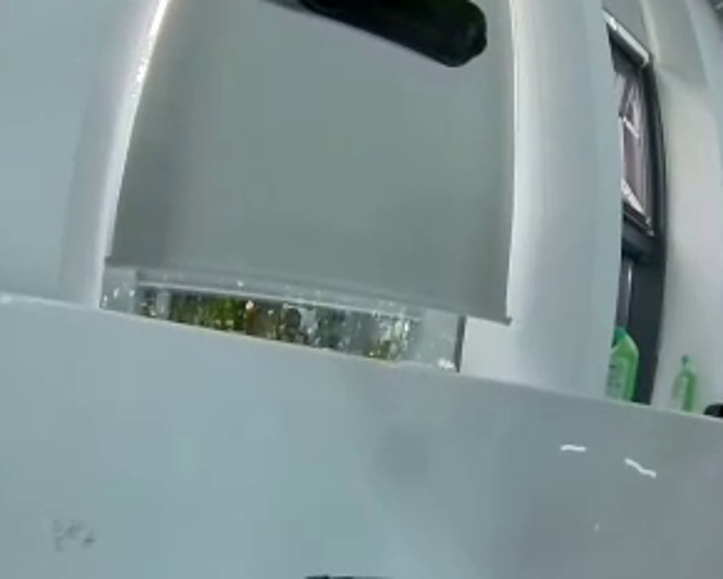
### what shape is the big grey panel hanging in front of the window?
roughly rectangular

### So is the tub wall located at column 23, row 488 further from the camera than 5 in, would you say? True or false?
True

### Can you tell me which is farther away, pixel column 85, row 321 or pixel column 135, row 125?
The more distant is pixel column 135, row 125.

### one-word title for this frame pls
Bathroom

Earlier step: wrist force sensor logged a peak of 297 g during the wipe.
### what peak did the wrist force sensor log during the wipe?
The wrist force sensor logged a peak of 297 g.

### What's the depth of pixel column 192, row 118 in this frame? Give it in inches.
Approximately 22.6 in.

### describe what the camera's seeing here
A tilted view over a smooth pale surface toward a mostly covered window, with a couple of green bottles by a dark-framed window on the right.

